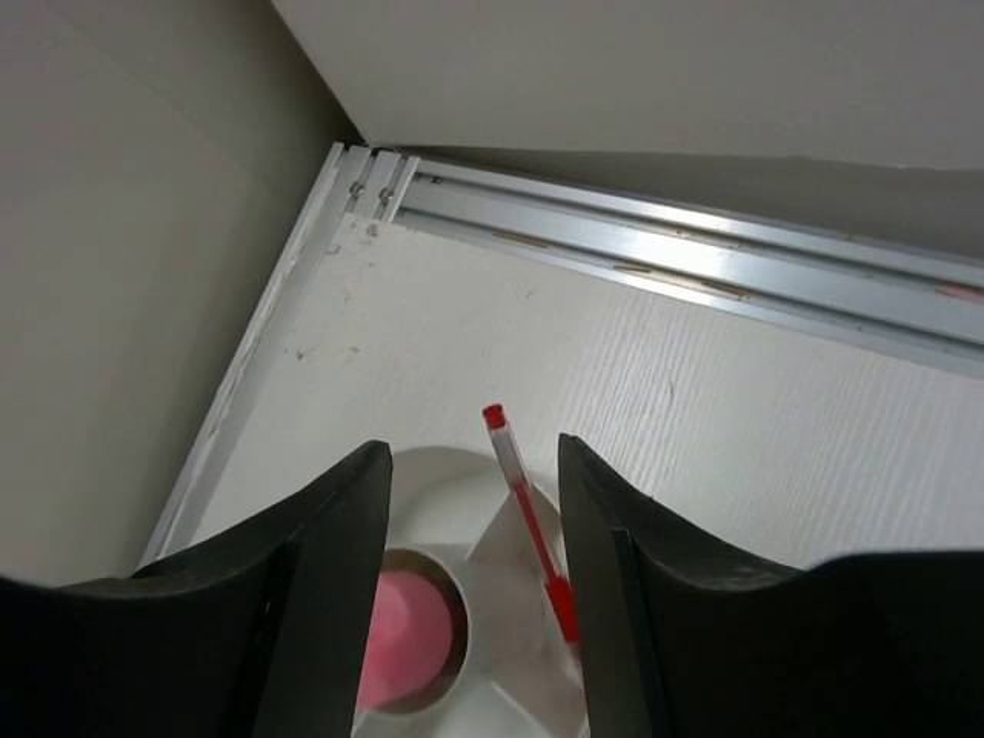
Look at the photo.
(1) From the viewpoint of someone looking back toward the camera, is the aluminium rail at (692, 255) right of the red pen at (528, 515)?
A: yes
B: no
Solution: B
(2) Suppose a fan blew on the aluminium rail at (692, 255) from the side that faces away from the centre of the picture. Which way would it get pushed, right or left?
A: right
B: left
Solution: B
(3) Relative to the aluminium rail at (692, 255), does the red pen at (528, 515) belong to the foreground or the background of the shot?
A: the foreground
B: the background
Solution: A
